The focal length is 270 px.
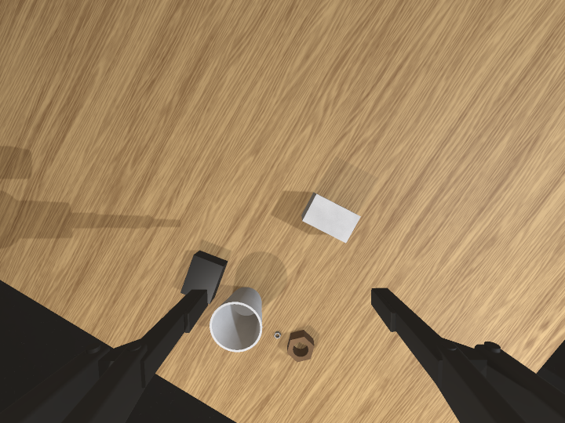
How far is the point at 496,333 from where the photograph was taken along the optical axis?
1.384 feet

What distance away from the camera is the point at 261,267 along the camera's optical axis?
1.405 feet

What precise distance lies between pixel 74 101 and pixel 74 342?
59.61 inches

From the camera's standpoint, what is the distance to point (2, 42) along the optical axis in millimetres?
408

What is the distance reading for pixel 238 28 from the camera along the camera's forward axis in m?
0.39

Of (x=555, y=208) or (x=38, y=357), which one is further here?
(x=38, y=357)

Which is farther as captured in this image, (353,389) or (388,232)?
(353,389)

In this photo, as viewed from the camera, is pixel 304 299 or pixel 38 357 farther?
pixel 38 357

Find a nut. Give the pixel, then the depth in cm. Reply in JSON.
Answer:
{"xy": [300, 352], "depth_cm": 43.2}

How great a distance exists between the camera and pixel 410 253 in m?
0.41

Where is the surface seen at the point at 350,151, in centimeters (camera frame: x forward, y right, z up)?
(40.1, 10.2, 9.0)

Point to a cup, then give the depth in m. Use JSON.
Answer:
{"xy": [238, 320], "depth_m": 0.420}

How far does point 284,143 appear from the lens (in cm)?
40.4

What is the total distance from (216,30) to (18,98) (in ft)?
1.07

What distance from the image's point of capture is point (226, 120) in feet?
1.33

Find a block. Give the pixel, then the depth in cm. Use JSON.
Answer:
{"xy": [329, 217], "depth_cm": 35.4}

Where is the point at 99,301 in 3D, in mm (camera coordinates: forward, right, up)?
(449, -307, -151)

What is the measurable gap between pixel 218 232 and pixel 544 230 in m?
0.49

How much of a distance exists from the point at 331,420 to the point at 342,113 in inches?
19.74

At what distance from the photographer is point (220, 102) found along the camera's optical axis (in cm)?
40.2
